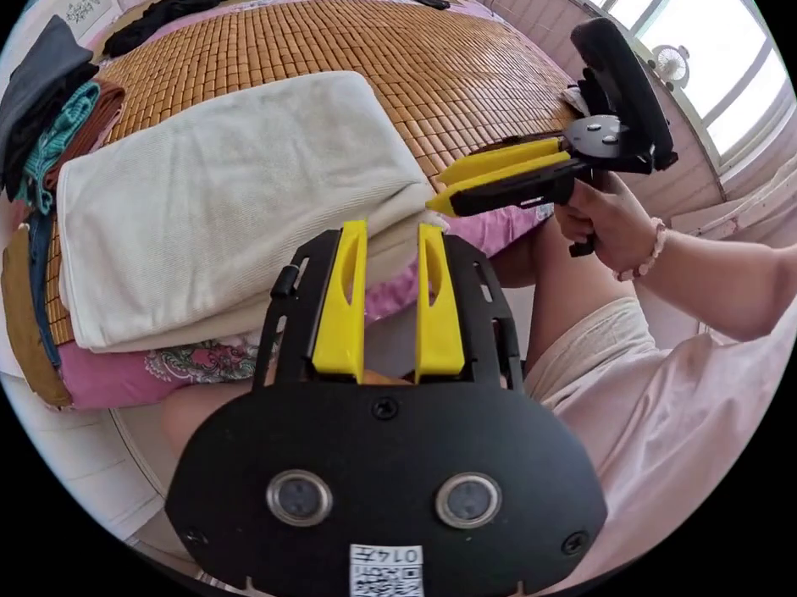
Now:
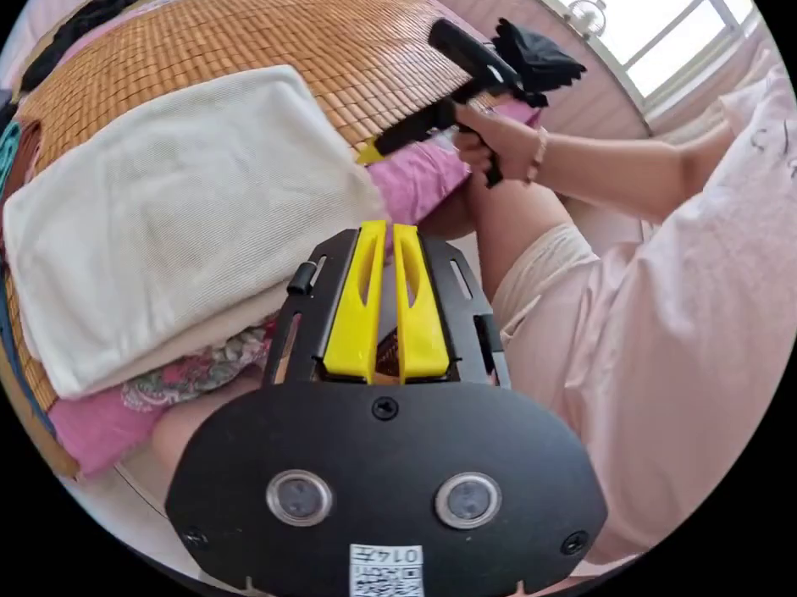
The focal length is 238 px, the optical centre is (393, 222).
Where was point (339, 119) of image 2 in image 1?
[418, 148]
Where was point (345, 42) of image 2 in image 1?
[433, 70]
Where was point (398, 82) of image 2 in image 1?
[481, 118]
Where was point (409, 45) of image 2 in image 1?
[495, 80]
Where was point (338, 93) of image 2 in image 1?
[421, 122]
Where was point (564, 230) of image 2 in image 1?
[627, 304]
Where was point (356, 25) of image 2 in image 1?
[445, 54]
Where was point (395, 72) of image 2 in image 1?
[479, 106]
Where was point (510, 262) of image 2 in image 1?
[565, 327]
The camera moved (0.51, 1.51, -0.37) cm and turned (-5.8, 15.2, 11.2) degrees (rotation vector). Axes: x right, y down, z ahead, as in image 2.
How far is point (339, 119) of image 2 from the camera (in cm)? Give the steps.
Match in image 1: (418, 148)
Lens distortion: small
Corrected for the turn = (418, 148) rotated by (5.8, -15.2, -11.2) degrees = (336, 122)
Parallax in x = 336 - 339 = -3 px, too small to triangulate
Depth ≈ 38.7 cm
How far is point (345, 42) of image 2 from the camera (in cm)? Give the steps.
Match in image 1: (433, 70)
Lens distortion: too large to triangulate
Depth ≈ 49.8 cm
